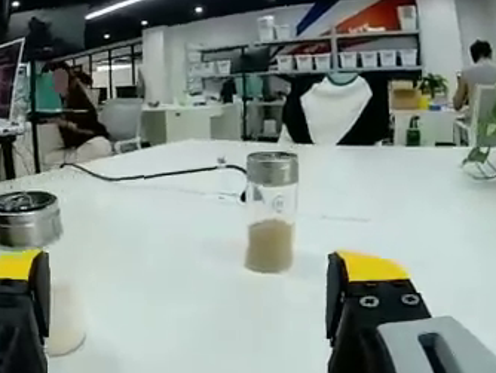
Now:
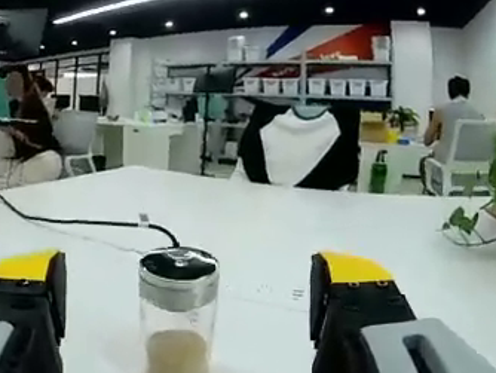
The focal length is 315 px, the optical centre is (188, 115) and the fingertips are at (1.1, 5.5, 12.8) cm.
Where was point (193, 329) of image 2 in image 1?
[280, 218]
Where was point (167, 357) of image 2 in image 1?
[263, 236]
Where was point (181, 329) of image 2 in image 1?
[272, 217]
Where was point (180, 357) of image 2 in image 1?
[273, 236]
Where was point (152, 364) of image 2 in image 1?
[251, 244]
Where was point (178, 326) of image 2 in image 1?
[269, 215]
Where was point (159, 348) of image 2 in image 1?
[257, 231]
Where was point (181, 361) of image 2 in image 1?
[274, 240]
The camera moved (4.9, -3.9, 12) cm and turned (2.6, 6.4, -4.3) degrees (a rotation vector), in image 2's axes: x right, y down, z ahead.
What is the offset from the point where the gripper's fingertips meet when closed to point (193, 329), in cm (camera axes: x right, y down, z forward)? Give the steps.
Same point in image 1: (280, 218)
Lens distortion: too large to triangulate
Depth ≈ 17.7 cm
Right of the camera ≈ 0.4 cm
Down from the camera ≈ 14.4 cm
From the fingertips = (right, down, depth) − fingertips = (0.4, 14.4, 17.7) − (1.1, 5.5, 12.8) = (-0.7, 8.9, 4.9) cm
Between the fingers? no
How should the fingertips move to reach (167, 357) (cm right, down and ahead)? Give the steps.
Same point in image 1: (263, 236)
Lens distortion: too large to triangulate
Depth ≈ 17.6 cm
Right of the camera ≈ -1.5 cm
Down from the camera ≈ 17.3 cm
From the fingertips = (right, down, depth) − fingertips = (-1.5, 17.3, 17.6) − (1.1, 5.5, 12.8) = (-2.6, 11.8, 4.8) cm
Between the fingers? no
